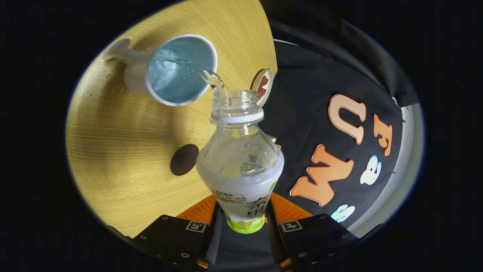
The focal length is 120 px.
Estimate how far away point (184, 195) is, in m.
0.426
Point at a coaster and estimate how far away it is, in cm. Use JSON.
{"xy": [184, 159], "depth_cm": 33.1}
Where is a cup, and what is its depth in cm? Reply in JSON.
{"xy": [177, 71], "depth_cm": 15.3}
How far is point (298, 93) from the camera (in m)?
0.656
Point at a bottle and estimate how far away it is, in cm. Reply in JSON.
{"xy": [240, 162], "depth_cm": 7.1}
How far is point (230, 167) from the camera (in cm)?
7.0
